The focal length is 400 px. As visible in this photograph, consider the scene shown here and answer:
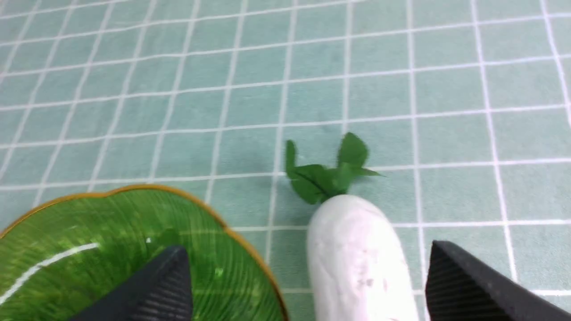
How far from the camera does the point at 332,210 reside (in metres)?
0.214

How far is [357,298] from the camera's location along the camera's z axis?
0.589ft

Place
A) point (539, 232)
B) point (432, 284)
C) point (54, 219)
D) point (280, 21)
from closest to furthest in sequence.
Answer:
point (432, 284), point (539, 232), point (54, 219), point (280, 21)

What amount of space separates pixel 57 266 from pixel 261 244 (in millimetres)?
128

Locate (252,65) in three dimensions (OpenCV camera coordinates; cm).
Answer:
(-3.3, -8.3, 32.7)

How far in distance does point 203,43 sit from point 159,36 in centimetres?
4.6

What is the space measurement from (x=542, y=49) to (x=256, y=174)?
0.709ft

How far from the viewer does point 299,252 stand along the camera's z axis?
0.251m

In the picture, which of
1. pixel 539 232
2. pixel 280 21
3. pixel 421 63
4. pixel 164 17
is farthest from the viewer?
pixel 164 17

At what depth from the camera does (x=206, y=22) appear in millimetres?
359

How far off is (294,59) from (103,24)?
0.198 metres

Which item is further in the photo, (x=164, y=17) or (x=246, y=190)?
(x=164, y=17)

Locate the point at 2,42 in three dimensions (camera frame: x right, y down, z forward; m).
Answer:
(-0.293, -0.127, 0.406)

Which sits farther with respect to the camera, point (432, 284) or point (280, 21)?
point (280, 21)

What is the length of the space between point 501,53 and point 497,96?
0.038 m

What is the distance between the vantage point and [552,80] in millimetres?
269

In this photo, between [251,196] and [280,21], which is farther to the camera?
[280,21]

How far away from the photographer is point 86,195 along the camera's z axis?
0.253 m

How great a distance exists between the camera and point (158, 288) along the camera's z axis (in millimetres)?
95

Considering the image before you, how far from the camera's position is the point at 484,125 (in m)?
0.264

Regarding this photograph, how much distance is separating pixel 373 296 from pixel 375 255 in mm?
20

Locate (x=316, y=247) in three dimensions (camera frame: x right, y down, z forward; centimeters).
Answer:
(1.2, 4.1, 20.5)

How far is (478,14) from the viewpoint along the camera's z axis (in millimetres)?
306
